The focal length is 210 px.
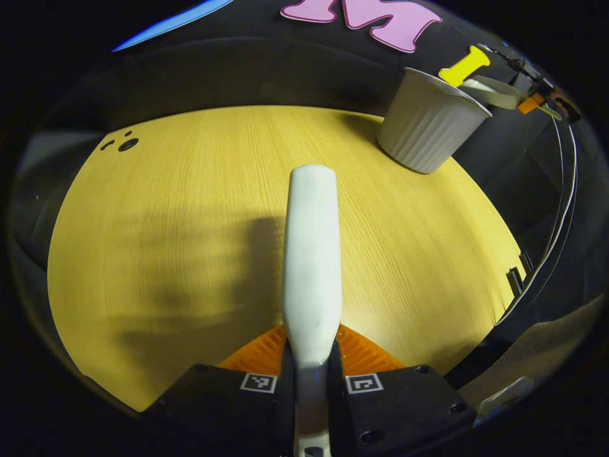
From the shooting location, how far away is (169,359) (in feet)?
0.43

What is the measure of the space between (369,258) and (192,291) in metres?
0.21

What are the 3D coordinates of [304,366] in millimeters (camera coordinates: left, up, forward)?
(0, -89, 91)

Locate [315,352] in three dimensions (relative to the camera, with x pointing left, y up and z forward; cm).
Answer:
(-0.6, -7.9, 9.4)

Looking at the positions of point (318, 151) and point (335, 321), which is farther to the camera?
point (318, 151)

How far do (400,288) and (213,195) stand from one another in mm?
279

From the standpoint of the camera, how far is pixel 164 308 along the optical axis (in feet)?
0.53

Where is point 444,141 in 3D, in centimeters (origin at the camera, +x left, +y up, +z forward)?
(-26.9, 19.5, 29.1)

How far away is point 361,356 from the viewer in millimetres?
90

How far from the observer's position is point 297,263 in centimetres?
11.7

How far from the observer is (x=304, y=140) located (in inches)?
13.66

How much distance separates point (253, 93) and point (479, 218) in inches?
24.67

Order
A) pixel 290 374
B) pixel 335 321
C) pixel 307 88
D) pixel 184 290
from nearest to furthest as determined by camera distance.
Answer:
pixel 290 374 < pixel 335 321 < pixel 184 290 < pixel 307 88

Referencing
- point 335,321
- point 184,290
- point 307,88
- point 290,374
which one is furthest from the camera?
point 307,88

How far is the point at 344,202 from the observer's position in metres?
0.28

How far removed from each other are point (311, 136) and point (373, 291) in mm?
329

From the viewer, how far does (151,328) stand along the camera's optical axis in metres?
0.14

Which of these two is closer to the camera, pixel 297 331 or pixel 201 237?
pixel 297 331

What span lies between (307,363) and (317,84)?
0.53m

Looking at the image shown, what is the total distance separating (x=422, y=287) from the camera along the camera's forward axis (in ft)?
0.77

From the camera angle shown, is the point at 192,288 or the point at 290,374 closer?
the point at 290,374

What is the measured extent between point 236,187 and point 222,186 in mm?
21

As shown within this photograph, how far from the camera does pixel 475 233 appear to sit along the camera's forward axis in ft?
1.06
